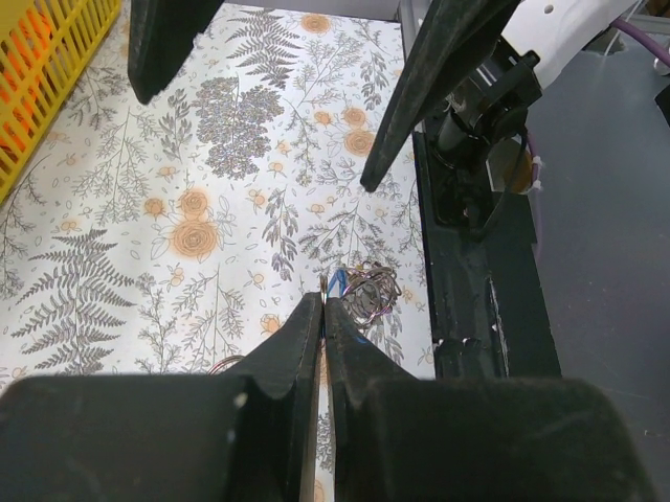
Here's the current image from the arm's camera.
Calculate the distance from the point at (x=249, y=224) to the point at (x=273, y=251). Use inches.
about 1.6 in
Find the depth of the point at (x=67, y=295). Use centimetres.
about 36.8 cm
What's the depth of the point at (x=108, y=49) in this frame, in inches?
about 19.8 in
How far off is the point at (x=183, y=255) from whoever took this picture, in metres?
about 0.398 m
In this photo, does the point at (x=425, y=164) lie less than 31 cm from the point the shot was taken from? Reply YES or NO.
NO
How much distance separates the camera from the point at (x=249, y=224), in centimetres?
about 42.0 cm
